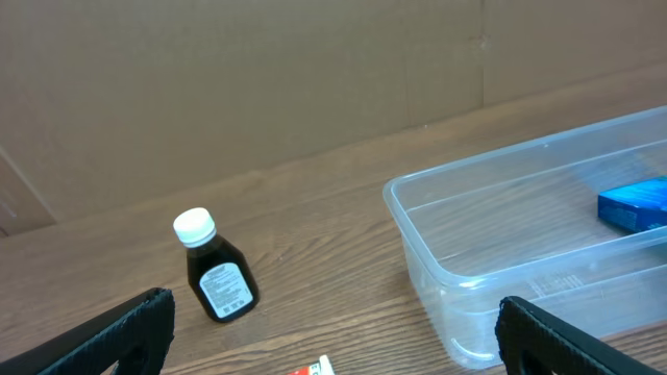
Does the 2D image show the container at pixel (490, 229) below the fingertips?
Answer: no
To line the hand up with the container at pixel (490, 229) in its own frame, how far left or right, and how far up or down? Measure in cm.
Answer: right 16.1 centimeters, down 12.0 centimeters
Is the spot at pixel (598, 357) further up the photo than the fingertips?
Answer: no
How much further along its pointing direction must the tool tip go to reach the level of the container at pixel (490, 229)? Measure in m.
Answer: 0.225 meters
